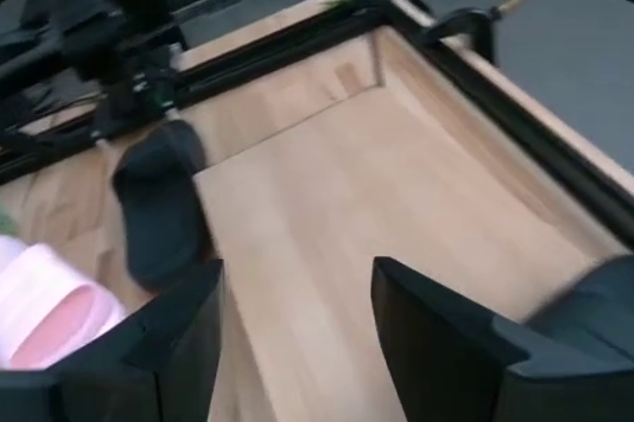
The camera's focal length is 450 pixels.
To slide the pink slide near 39,309 until it touches the black slide near 166,230, which way, left or right, must the pink slide near 39,309 be pushed as seen in the image?
right
If the black slide near 166,230 switched sides relative to the gripper, would it end up on the camera's left?
no
Trimming the image upward from its lower edge, which of the black slide near 166,230 or the pink slide near 39,309 is the last to be trimmed off?
the black slide
If the photo were flipped horizontally, which side would the pink slide near 39,309 be on, right or left?
right
